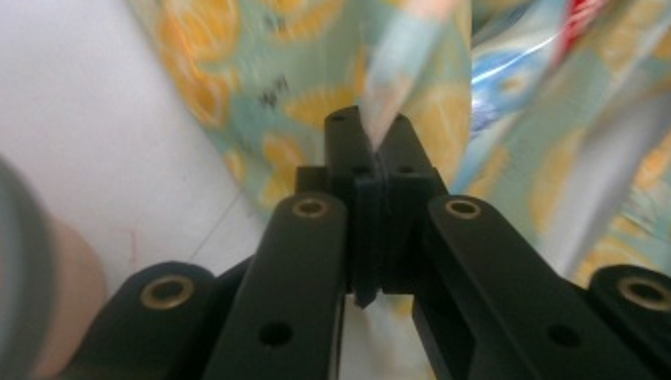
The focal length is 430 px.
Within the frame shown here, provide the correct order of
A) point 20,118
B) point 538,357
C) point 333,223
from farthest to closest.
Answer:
point 20,118
point 333,223
point 538,357

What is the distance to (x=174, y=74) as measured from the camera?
0.576 ft

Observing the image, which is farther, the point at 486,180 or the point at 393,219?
the point at 486,180

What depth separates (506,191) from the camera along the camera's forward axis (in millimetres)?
188

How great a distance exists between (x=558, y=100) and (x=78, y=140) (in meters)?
0.200

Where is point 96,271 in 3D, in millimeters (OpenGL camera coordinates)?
(-85, -29, -153)

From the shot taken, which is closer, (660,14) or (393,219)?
(393,219)

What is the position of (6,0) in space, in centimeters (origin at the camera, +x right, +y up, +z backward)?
(-13.4, 7.7, -17.2)

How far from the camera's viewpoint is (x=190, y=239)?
0.548 feet

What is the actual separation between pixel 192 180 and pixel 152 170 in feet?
0.052

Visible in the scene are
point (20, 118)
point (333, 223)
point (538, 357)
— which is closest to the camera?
point (538, 357)

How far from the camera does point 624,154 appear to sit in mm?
206

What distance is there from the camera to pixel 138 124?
173mm

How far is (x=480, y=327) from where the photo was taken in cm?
6.1

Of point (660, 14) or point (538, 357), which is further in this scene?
point (660, 14)

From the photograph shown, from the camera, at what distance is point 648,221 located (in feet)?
0.671

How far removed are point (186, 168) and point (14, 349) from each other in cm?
10.6

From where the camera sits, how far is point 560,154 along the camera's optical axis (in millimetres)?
189

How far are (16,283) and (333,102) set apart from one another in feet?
0.379

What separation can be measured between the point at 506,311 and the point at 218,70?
141 mm

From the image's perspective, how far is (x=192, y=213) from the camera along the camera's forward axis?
17.0 centimetres

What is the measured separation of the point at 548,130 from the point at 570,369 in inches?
6.34

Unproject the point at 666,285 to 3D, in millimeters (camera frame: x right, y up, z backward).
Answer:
(48, -14, -63)
